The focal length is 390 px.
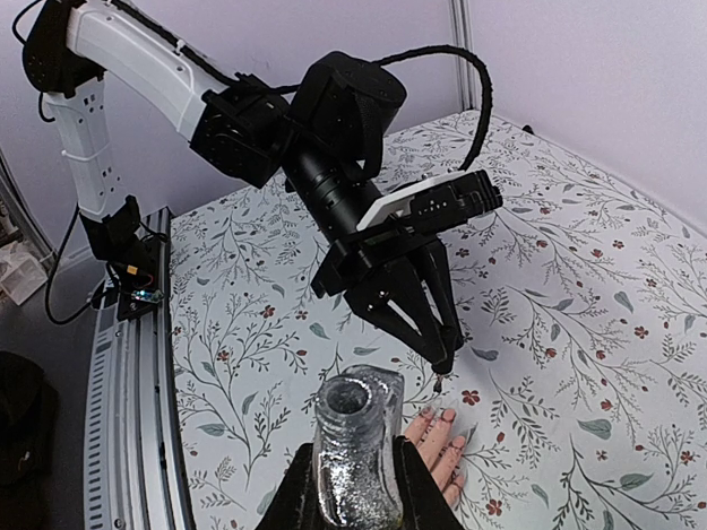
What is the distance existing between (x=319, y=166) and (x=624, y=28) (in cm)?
51.8

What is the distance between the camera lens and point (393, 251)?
0.256 metres

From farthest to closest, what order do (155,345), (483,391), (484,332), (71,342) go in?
(71,342) → (155,345) → (484,332) → (483,391)

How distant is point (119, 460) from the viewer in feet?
1.062

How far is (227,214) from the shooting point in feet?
2.144

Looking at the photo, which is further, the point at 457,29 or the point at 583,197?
the point at 457,29

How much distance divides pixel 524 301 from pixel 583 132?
0.403 metres

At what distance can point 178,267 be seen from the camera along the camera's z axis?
56.3cm

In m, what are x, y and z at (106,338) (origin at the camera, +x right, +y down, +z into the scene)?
(-0.356, 0.107, 0.471)

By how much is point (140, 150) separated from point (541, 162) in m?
0.739

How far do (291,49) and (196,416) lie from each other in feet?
2.109

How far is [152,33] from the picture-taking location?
0.838 ft

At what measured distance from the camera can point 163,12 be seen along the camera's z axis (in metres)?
0.516

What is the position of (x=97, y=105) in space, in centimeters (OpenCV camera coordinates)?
(-29.5, -18.3, 35.0)

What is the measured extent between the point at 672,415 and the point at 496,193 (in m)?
0.279

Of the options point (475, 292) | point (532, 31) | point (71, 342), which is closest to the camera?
point (475, 292)

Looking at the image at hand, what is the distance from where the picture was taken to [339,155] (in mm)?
275

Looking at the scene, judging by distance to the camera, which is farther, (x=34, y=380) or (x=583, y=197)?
(x=583, y=197)

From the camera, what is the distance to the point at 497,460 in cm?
27.3

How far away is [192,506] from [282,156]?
0.321m

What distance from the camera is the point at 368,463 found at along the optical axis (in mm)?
76

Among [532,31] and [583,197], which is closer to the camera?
[583,197]

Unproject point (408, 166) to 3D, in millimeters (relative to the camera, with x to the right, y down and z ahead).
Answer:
(96, -170, 649)
